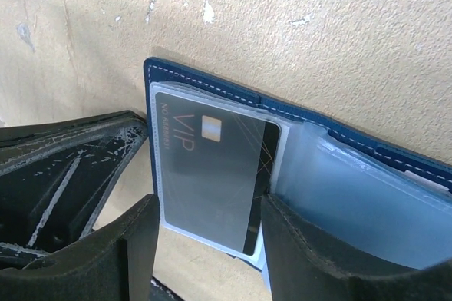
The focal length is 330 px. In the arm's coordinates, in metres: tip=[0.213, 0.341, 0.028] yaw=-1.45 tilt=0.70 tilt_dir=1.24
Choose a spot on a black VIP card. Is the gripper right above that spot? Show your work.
Black VIP card: at (217, 144)
Going straight down, the gripper lands at: (218, 192)
Offset right in the image: about 0.000 m
Offset up in the image: about 0.026 m
Image right, in the arm's axes = (cos(yaw), sin(yaw)) = (cos(-1.45), sin(-1.45)) = (0.121, -0.993)
Image up, in the arm's axes = (-sin(yaw), cos(yaw)) = (0.993, 0.121)
Move = offset right * image right + offset up * image up = 0.000 * (0.121, -0.993) + 0.026 * (0.993, 0.121) = (0.026, 0.003) m
New position = tip + move = (0.213, 0.341) + (0.026, 0.003) = (0.239, 0.344) m
Distance to move = sqrt(0.026^2 + 0.003^2) = 0.026 m
Lined up (within 0.02 m)? 0.026 >= 0.02, so no
